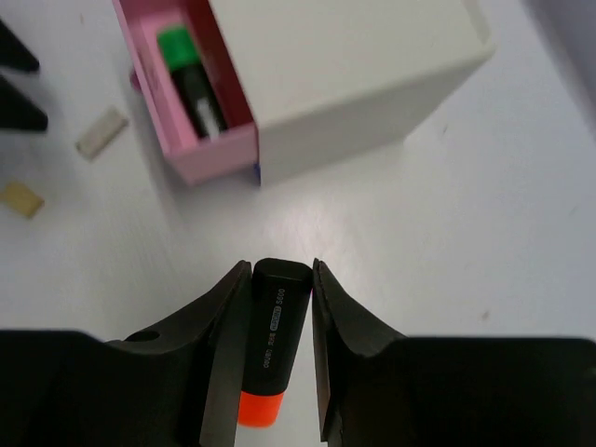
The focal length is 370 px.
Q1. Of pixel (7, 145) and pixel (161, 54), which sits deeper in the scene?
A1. pixel (7, 145)

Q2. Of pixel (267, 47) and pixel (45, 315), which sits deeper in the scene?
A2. pixel (45, 315)

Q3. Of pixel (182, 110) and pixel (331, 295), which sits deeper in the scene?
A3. pixel (182, 110)

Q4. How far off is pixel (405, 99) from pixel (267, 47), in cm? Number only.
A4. 10.5

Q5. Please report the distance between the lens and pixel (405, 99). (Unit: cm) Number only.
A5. 25.8

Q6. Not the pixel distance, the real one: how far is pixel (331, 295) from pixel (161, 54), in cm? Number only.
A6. 25.5

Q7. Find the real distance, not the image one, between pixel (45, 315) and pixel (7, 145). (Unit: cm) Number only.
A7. 16.7

